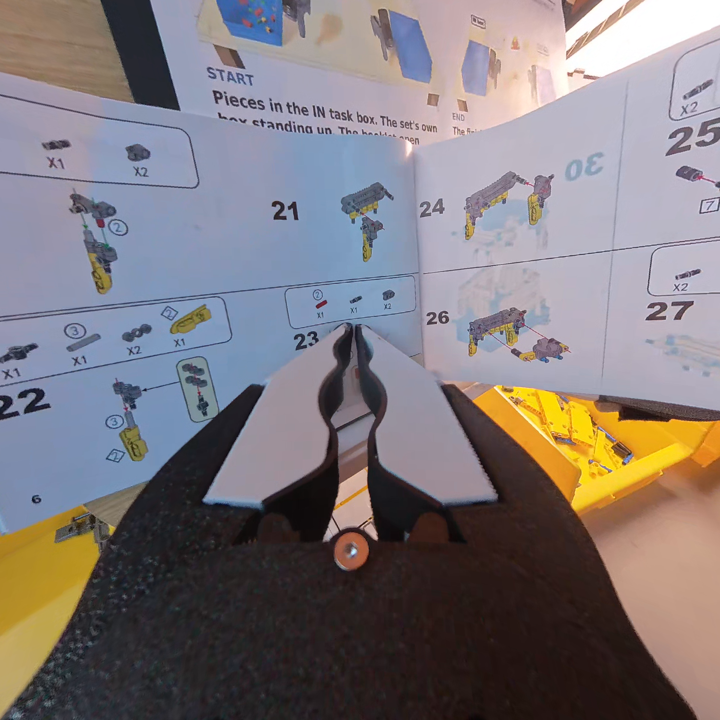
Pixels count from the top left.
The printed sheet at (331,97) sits 128 millimetres from the camera.
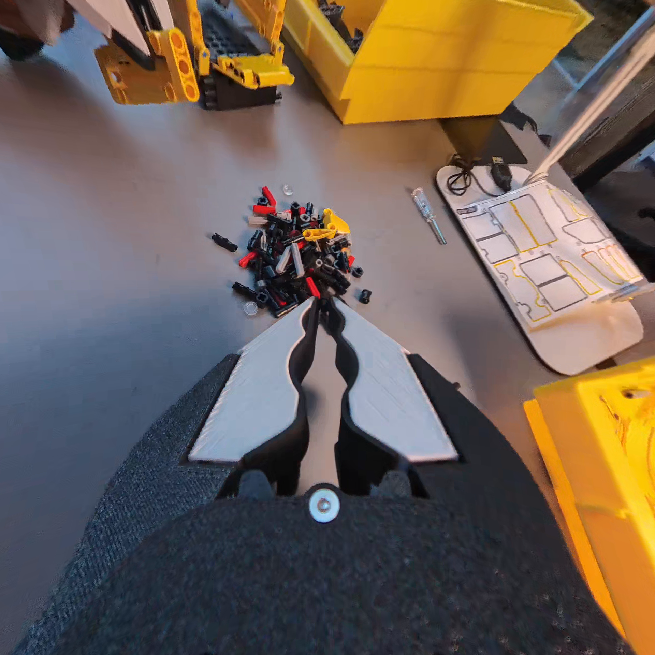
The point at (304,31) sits 236 millimetres from the camera.
